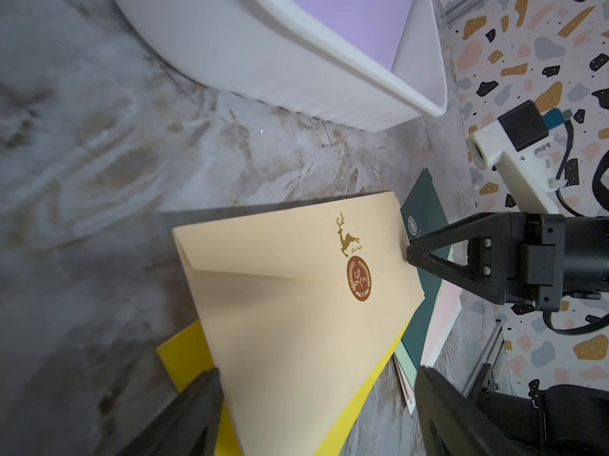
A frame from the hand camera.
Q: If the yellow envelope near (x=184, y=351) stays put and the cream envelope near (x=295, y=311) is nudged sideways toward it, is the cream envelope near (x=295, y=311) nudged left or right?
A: left
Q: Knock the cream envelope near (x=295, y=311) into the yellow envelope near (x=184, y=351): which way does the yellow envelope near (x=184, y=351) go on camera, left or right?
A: left
